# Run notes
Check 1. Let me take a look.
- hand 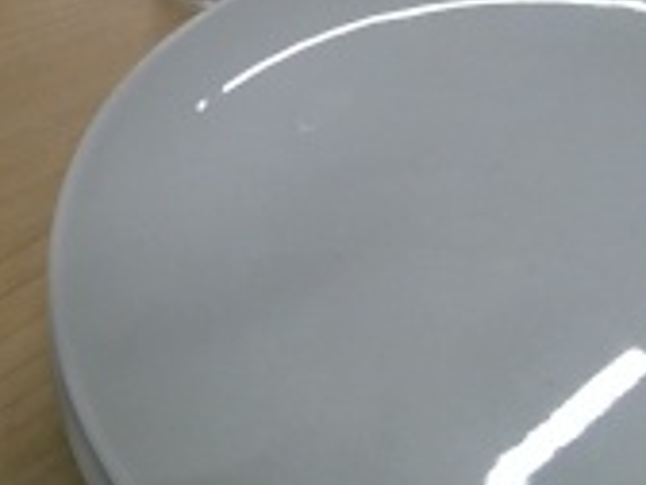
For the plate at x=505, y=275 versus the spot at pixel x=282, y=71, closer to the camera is the plate at x=505, y=275.
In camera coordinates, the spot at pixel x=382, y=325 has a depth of 6.7 inches.
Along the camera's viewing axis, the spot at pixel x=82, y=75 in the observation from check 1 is 9.5 inches out.
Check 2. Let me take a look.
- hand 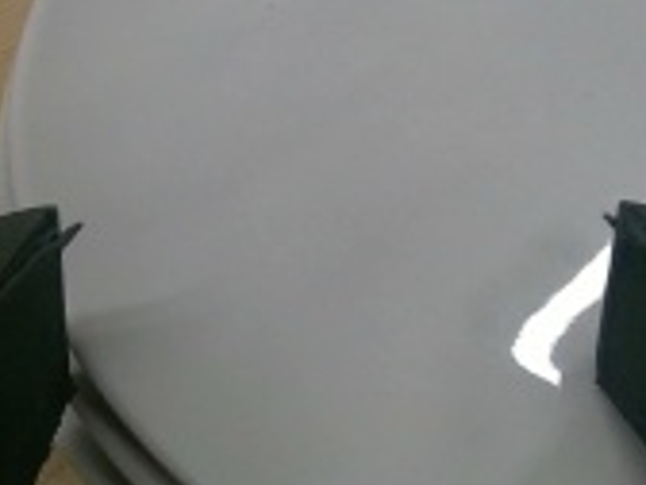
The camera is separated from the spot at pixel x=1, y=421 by 3.0 inches.
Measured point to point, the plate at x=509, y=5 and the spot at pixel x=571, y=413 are 3.4 inches apart.
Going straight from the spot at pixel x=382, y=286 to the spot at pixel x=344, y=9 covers 2.7 inches.
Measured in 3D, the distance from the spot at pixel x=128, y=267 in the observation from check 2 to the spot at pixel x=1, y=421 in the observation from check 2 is 1.4 inches.
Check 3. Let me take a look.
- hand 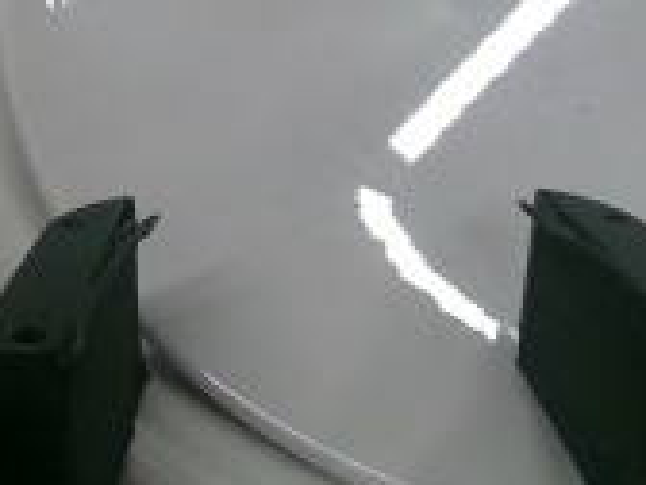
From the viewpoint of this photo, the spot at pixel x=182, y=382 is 3.7 inches away.
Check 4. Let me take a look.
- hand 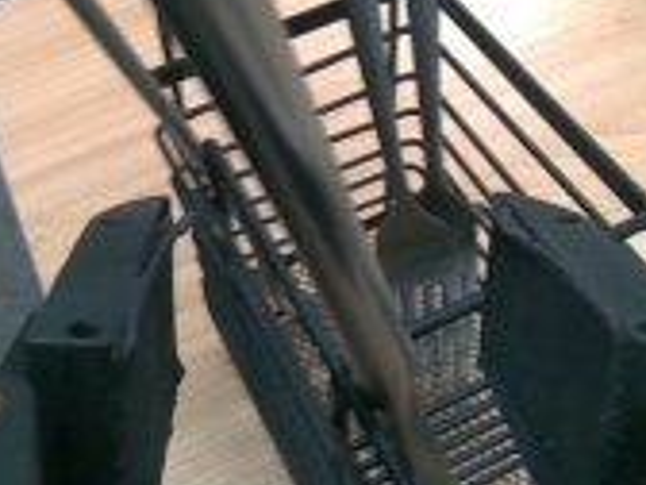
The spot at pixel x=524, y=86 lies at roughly 7.9 inches from the camera.
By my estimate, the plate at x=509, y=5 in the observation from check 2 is 6.1 inches from the camera.
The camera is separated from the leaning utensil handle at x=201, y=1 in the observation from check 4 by 2.9 inches.
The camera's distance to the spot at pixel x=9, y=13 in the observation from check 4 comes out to 17.1 inches.
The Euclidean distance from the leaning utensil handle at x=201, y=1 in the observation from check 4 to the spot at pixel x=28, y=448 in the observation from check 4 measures 1.6 inches.
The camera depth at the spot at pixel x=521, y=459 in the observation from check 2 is 3.6 inches.
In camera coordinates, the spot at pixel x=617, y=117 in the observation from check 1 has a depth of 8.2 inches.
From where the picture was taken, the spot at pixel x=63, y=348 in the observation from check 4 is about 2.8 inches away.
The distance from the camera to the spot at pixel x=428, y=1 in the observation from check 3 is 5.7 inches.
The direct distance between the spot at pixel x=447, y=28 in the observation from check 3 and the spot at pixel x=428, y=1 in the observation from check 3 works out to 0.3 inches.
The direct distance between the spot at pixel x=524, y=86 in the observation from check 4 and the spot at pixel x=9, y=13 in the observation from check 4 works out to 13.0 inches.
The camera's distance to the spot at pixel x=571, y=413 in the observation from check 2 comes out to 3.7 inches.
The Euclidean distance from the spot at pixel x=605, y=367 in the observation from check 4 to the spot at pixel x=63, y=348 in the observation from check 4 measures 1.9 inches.
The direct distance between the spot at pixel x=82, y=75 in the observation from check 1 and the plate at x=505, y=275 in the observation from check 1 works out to 5.4 inches.
